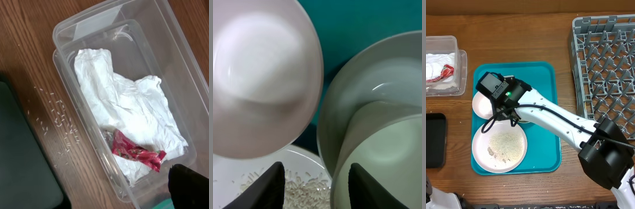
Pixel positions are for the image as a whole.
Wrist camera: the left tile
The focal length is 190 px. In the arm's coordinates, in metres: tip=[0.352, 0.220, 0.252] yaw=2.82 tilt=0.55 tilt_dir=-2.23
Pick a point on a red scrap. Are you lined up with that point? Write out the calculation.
Red scrap: at (135, 152)
Spot straight below the gripper: (51, 131)
Offset right in the image ≈ 0.149 m
Offset up in the image ≈ -0.036 m
Image right, in the arm's axes = (cos(yaw), sin(yaw)) = (cos(2.82), sin(2.82)) = (-0.949, 0.316)
Image up, in the arm's axes = (-sin(yaw), cos(yaw)) = (-0.316, -0.949)
Move = offset right × image right + offset up × image up = 0.149 × (-0.949, 0.316) + (-0.036) × (-0.316, -0.949) = (-0.130, 0.081) m
Goal = tip + move = (0.352, 0.220) + (-0.130, 0.081) = (0.222, 0.301) m
Distance to move = √((-0.130)² + 0.081²) = 0.153 m
Lined up (within 0.02 m)? 0.153 ≥ 0.02, so no
